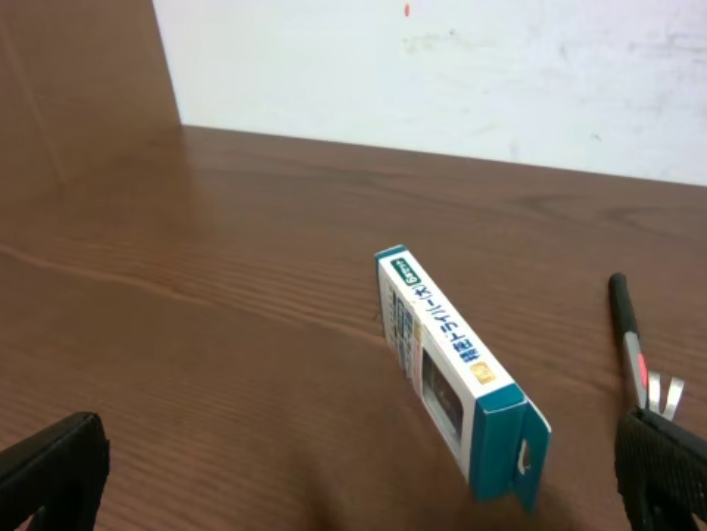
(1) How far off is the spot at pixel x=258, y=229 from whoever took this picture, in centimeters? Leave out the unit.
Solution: 48.2
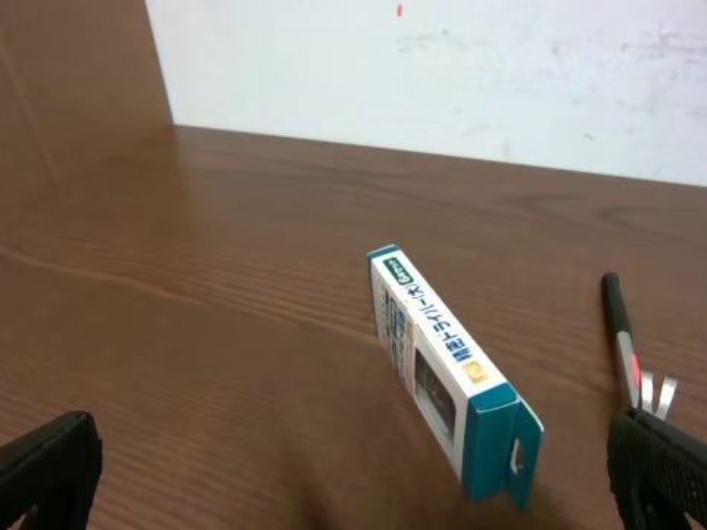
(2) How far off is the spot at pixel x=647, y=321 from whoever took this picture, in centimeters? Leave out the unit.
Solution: 35.1
